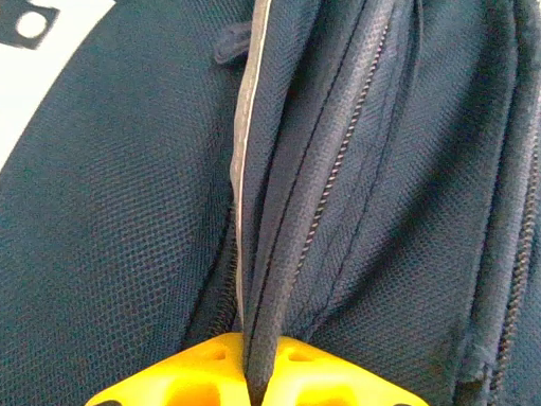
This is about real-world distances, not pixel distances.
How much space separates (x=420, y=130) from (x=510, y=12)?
0.040m

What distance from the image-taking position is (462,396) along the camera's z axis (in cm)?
8.4

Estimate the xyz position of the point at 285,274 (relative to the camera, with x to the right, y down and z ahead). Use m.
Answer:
(0.003, 0.013, 0.075)

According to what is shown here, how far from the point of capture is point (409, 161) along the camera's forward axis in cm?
10.5

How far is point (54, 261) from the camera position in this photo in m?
0.128

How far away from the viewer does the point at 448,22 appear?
117 mm

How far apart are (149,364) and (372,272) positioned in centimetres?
6.4

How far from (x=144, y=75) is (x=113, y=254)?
0.066 meters

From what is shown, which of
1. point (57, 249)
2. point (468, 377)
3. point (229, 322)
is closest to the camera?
point (468, 377)

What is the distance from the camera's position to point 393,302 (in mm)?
93

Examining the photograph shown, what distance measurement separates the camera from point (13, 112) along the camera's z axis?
0.590ft

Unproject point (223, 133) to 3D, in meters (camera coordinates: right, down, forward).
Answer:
(-0.014, -0.021, 0.127)

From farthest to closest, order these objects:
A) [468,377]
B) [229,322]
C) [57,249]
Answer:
[57,249], [229,322], [468,377]

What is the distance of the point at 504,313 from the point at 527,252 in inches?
0.60

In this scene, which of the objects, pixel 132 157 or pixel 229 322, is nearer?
pixel 229 322

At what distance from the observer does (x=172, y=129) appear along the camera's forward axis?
133 mm

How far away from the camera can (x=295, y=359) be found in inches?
3.15

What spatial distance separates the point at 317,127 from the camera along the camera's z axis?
82mm

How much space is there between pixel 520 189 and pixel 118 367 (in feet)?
0.359

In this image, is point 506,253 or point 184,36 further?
point 184,36

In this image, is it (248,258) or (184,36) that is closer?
(248,258)

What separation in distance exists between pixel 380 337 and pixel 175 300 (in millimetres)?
55

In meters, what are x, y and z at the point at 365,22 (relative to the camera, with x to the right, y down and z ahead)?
(0.019, -0.037, 0.086)
